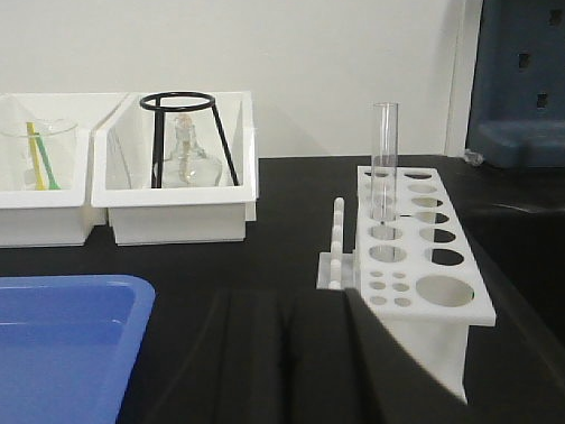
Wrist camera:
### Let me know the depth of the point at (129, 313). (Unit: cm)
42.5

### How far into the scene is the point at (73, 332), counting from the camera in cm?
42.5

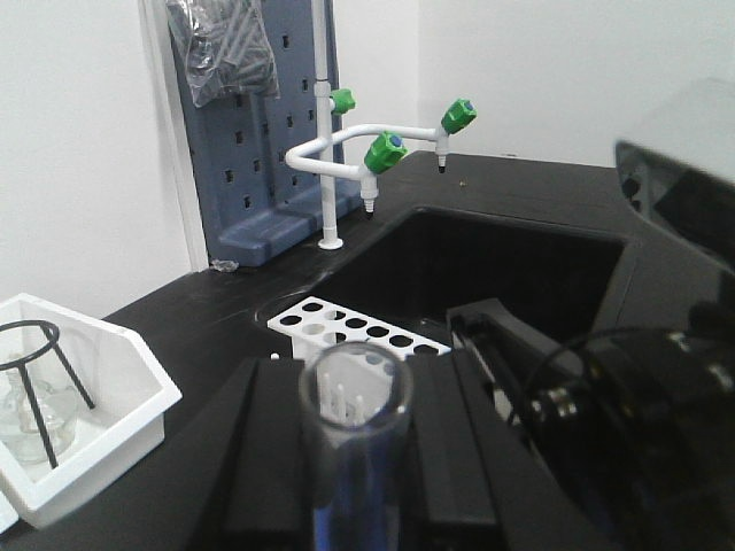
### Let me know the depth of the point at (196, 357). (Unit: cm)
70.0

### How far into the scene is the point at (194, 105), counting from the camera in cm?
77.0

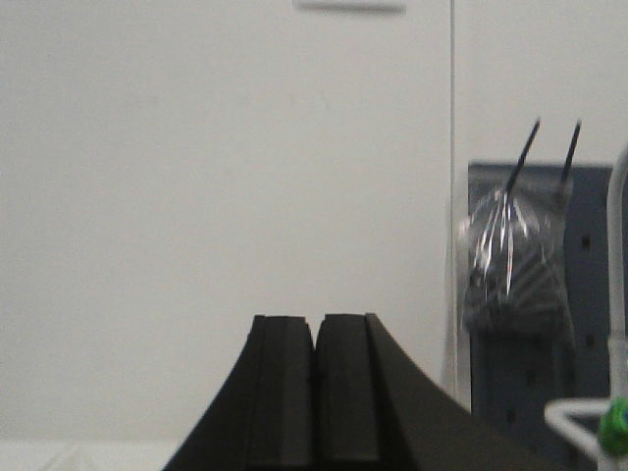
### Let me know the depth of the point at (31, 403). (Unit: cm)
79.1

### How far into the scene is the point at (44, 159), counting from the camera in cm?
83.1

